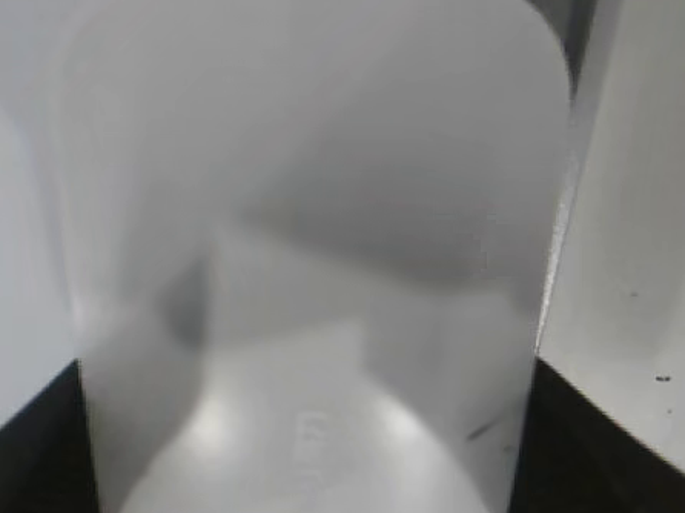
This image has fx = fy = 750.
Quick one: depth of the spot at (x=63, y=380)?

Approximately 0.104 metres.

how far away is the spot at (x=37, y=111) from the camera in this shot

About 0.145 metres.

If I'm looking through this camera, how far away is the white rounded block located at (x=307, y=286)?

About 0.095 metres from the camera.

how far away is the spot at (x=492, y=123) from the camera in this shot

Depth: 0.090 metres.

